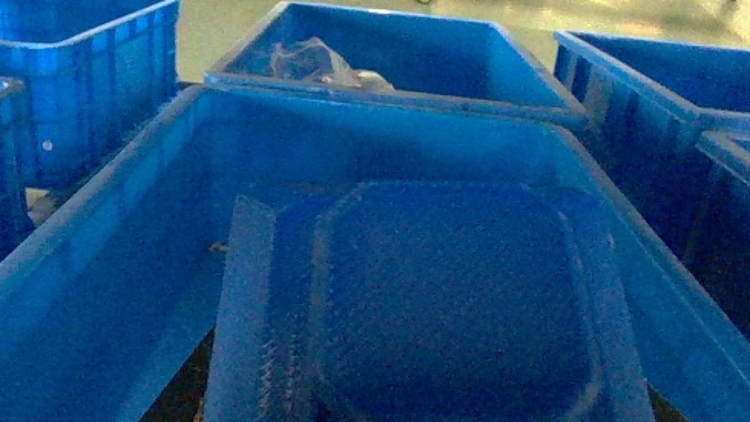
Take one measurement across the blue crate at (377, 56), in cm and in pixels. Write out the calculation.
Real size ≈ 34.6 cm
Opposite edges: (242, 40), (554, 79)
Size in pixels = √((554 − 242)² + (79 − 40)²) = 314 px
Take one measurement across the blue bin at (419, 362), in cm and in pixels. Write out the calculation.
Real size ≈ 4.6 cm
Opposite edges: (212, 362), (638, 362)
Size in pixels = 638 − 212 = 426 px
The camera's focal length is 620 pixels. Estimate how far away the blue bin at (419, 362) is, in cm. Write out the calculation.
Distance = focal length × real size / size in pixels = 620 × 4.6 / 426 = 6.7 cm
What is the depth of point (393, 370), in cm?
6.4
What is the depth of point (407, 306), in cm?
6.7
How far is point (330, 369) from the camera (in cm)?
6.3
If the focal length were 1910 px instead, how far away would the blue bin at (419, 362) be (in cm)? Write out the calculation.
Distance = focal length × real size / size in pixels = 1910 × 4.6 / 426 = 20.6 cm
